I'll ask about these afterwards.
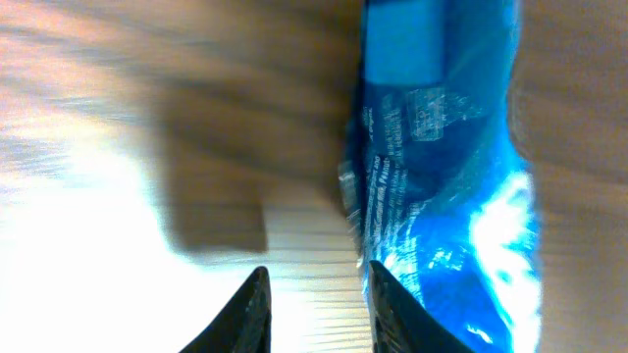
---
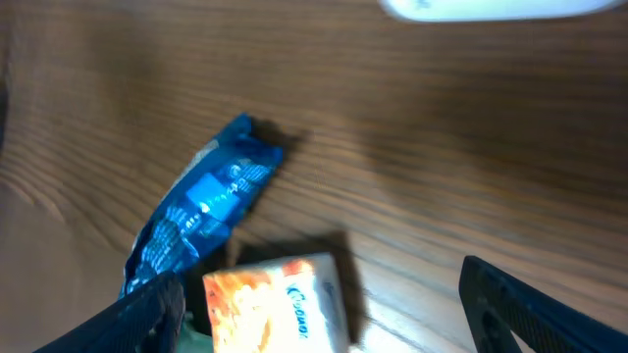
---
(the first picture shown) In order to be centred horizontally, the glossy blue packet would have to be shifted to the left.
